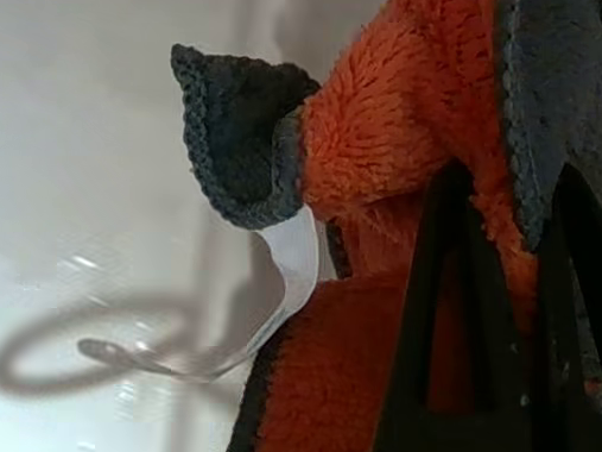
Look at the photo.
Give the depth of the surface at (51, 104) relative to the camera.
298 mm.
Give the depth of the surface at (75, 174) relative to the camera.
298 mm.
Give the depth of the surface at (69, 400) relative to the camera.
295 mm.
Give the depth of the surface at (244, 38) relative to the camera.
299 mm.
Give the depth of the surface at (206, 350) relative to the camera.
300 mm.
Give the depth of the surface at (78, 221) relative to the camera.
297 mm.
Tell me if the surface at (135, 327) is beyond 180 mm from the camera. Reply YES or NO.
YES.
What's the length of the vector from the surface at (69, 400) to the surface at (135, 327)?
34 mm.
